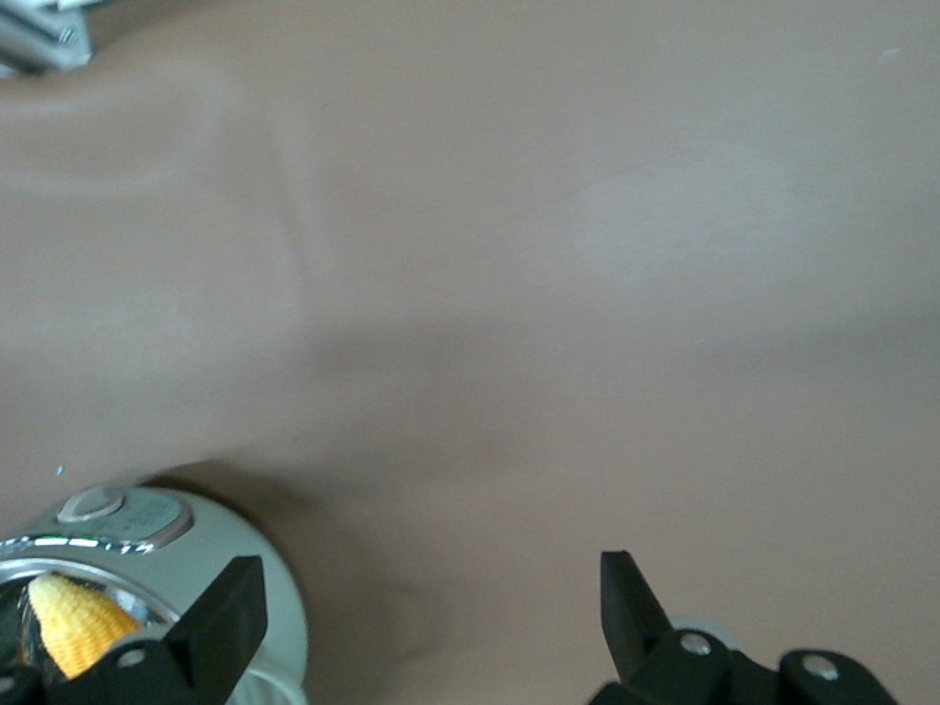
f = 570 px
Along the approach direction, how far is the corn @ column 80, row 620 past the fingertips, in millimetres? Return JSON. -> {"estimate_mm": 176}
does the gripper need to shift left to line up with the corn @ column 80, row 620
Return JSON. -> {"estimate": true}
